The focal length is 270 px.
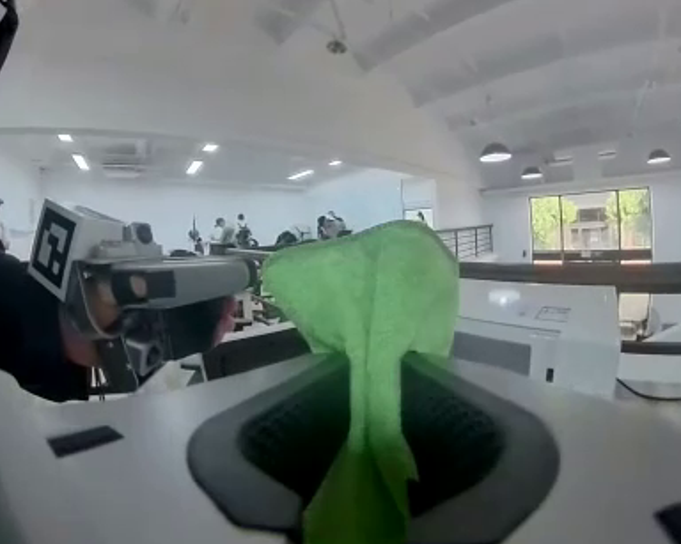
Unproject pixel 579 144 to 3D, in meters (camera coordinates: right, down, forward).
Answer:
(4.680, -2.358, 3.663)

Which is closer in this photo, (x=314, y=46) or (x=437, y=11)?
(x=437, y=11)

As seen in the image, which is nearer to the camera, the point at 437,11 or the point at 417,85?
the point at 437,11

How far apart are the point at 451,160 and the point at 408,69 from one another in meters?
2.020

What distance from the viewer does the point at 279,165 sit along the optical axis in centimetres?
451.3

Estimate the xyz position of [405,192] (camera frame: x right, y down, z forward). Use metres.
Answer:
(1.310, -1.612, 5.167)

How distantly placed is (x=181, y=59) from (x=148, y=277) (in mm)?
3181

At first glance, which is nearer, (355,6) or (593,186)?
(355,6)

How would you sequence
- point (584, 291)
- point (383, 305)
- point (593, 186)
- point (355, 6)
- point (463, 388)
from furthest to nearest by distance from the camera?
point (593, 186), point (355, 6), point (584, 291), point (383, 305), point (463, 388)

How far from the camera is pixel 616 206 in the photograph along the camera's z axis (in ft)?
12.322

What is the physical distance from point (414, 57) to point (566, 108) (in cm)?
297.5

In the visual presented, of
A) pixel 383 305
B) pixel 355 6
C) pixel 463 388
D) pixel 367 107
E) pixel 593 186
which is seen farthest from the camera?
pixel 593 186

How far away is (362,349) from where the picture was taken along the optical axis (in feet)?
0.356

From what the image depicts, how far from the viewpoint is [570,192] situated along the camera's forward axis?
4.336 metres

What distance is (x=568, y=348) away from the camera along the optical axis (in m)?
0.276

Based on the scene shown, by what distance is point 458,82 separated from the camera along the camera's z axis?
10.430 feet

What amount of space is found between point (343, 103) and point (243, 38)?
148.6cm

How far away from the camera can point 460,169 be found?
4.701m

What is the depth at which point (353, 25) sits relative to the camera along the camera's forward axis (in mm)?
2290

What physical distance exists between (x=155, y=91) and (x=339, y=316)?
310.3 centimetres

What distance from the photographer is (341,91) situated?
10.043 ft

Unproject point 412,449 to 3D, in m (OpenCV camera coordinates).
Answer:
(0.027, 0.074, 0.101)

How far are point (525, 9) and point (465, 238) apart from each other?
4.312m
